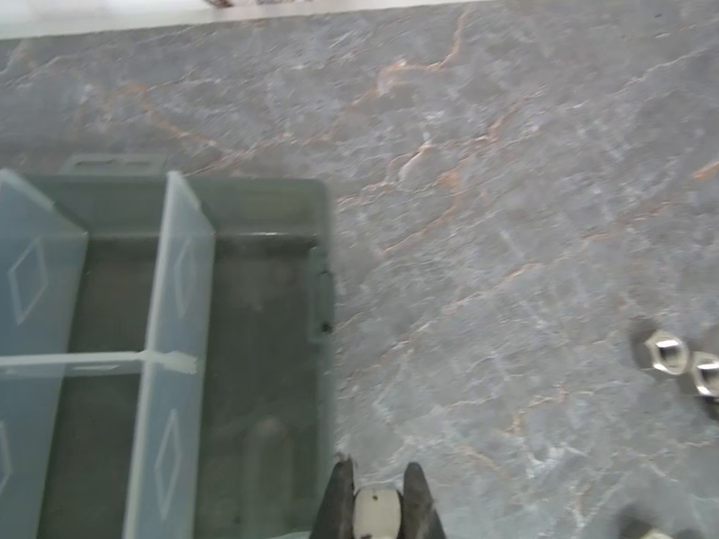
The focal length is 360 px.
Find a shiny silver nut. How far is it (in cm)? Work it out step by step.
Position in the image: (663, 350)
Endpoints: (639, 345), (688, 358)
Size in pixels = √((688 − 639)² + (358 − 345)²) = 51 px
Real size ≈ 2.8 cm
Distance from the camera = focal length × real size ÷ size in pixels = 360 × 2.8 ÷ 51 = 19.8 cm
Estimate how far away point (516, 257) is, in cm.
21.9
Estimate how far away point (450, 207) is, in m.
0.223
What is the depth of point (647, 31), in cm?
29.3
